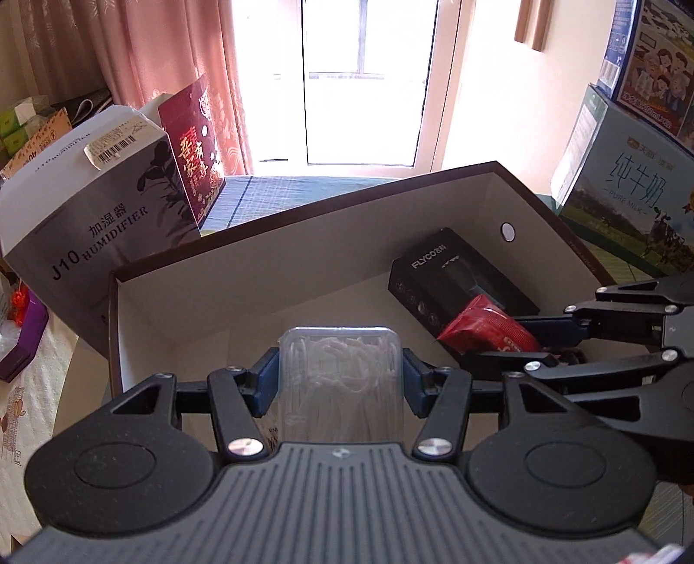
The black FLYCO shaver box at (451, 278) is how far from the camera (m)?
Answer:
approx. 0.277m
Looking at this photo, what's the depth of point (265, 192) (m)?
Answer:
approx. 0.416m
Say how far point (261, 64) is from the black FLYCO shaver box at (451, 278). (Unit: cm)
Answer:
approx. 131.3cm
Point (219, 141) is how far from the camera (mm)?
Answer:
approx. 1187mm
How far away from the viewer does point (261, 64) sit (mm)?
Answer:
approx. 1130mm
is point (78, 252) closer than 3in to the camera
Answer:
no
